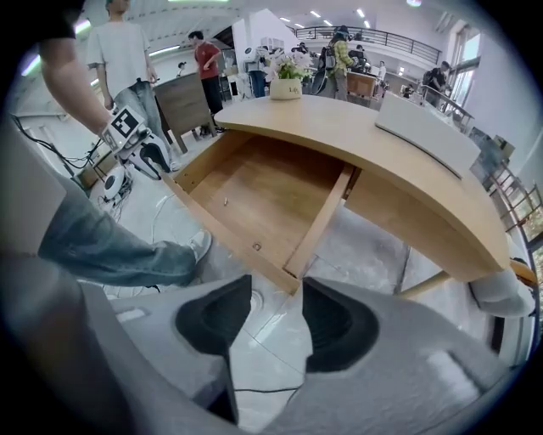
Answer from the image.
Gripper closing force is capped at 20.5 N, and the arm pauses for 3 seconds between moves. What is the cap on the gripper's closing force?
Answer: The gripper's closing force is capped at 20.5 N.
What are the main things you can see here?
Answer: There is a desk with an open drawer, a pot of flowers, several people, a railing and a black-tipped gripper.
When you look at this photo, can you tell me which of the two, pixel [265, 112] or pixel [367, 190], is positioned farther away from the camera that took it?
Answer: Pixel [265, 112] is further away.
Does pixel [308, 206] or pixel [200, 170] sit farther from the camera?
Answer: Pixel [200, 170] is farther.
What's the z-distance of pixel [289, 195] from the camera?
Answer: 27.1 cm, roughly.
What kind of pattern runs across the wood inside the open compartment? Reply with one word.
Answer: Grain
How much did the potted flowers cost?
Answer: Can't tell from the photo.
